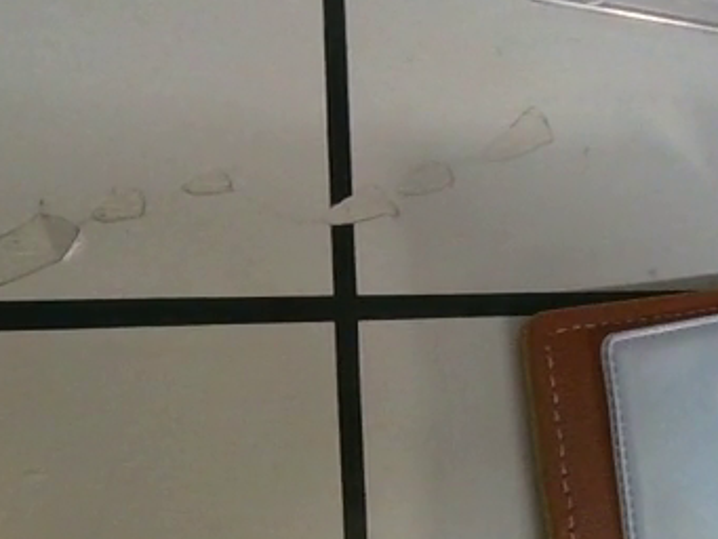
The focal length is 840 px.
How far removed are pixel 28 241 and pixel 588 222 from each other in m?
0.093

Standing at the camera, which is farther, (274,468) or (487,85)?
(487,85)

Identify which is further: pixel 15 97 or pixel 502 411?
pixel 502 411

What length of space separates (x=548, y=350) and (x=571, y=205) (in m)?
0.027

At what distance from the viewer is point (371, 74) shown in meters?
0.135

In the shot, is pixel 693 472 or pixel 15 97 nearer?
pixel 15 97

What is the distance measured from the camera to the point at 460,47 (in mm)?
142

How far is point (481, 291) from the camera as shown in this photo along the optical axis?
0.457ft

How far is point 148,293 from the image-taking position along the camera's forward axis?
117mm

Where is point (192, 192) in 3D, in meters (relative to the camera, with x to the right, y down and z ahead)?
(-0.024, -0.011, 0.121)

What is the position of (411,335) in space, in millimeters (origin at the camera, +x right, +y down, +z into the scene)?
(8, 11, 133)

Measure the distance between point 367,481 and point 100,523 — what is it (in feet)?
0.129

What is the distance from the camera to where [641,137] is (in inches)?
6.19

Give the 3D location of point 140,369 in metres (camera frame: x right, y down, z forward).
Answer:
(-0.030, 0.014, 0.115)

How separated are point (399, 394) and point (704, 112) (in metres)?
0.088

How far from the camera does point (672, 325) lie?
0.484 ft

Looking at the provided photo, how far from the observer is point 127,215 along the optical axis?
117mm

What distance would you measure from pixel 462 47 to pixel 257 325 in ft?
0.195

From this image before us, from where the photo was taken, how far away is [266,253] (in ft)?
0.409

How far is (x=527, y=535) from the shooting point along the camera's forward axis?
0.452 feet
